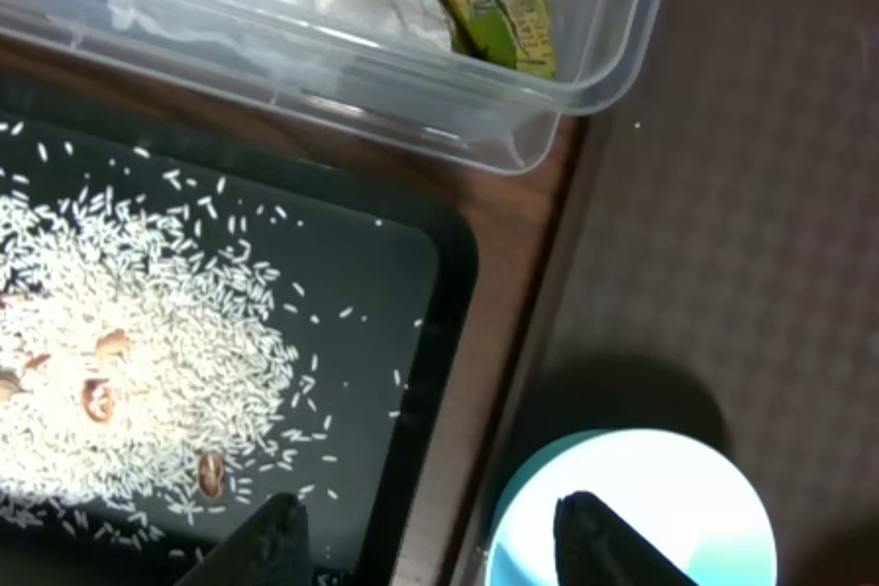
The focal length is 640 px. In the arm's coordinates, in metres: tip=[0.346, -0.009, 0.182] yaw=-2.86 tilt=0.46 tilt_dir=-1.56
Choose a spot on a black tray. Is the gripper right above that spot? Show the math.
Black tray: at (379, 257)
Where the gripper would land: (368, 371)
Gap right in the picture ≈ 0.005 m
Gap up in the picture ≈ 0.051 m
Picture right, in the arm's axes = (cos(yaw), sin(yaw)) = (cos(-2.86), sin(-2.86)) = (-0.961, -0.278)
Picture up, in the arm's axes = (-sin(yaw), cos(yaw)) = (0.278, -0.961)
Move = gap right * picture right + gap up * picture up = 0.005 * (-0.961, -0.278) + 0.051 * (0.278, -0.961) = (0.009, -0.050) m
Target = tip + move = (0.346, -0.009) + (0.009, -0.050) = (0.355, -0.059) m
Length of the move = sqrt(0.009^2 + (-0.050)^2) = 0.051 m
Lined up (within 0.02 m)? 0.051 >= 0.02, so no
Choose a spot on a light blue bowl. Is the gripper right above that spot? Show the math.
Light blue bowl: at (672, 487)
Where the gripper would land: (368, 371)
Gap right in the picture ≈ 0.136 m
Gap up in the picture ≈ -0.051 m
Picture right, in the arm's axes = (cos(yaw), sin(yaw)) = (cos(-2.86), sin(-2.86)) = (-0.961, -0.278)
Picture up, in the arm's axes = (-sin(yaw), cos(yaw)) = (0.278, -0.961)
Move = gap right * picture right + gap up * picture up = 0.136 * (-0.961, -0.278) + (-0.051) * (0.278, -0.961) = (-0.145, 0.011) m
Target = tip + move = (0.346, -0.009) + (-0.145, 0.011) = (0.201, 0.002) m
Length of the move = sqrt((-0.145)^2 + 0.011^2) = 0.145 m
Lined up (within 0.02 m)? 0.145 >= 0.02, so no
